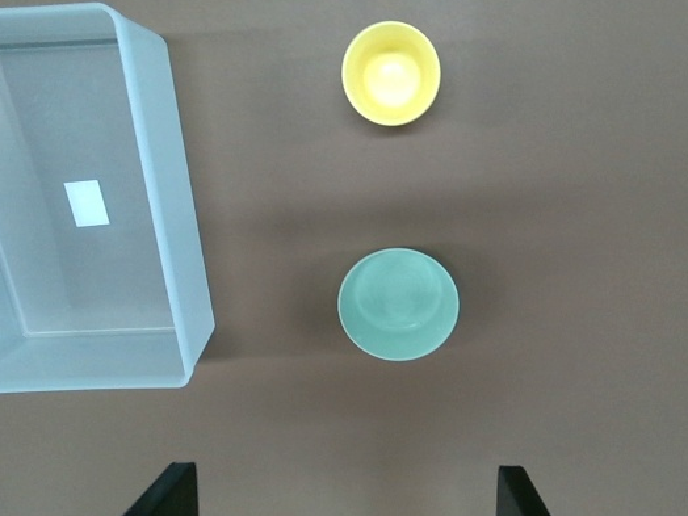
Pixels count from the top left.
**depth from camera for the yellow plastic cup
1) 0.87 m 2) 0.25 m 3) 0.47 m 4) 1.60 m**
3

**width check, the yellow plastic cup vs 0.17 m: is it wider
1) No 2) Yes**
1

**What gripper opening do I need for the bowl located at x=397, y=301?
1) 0.12 m 2) 0.06 m**
1

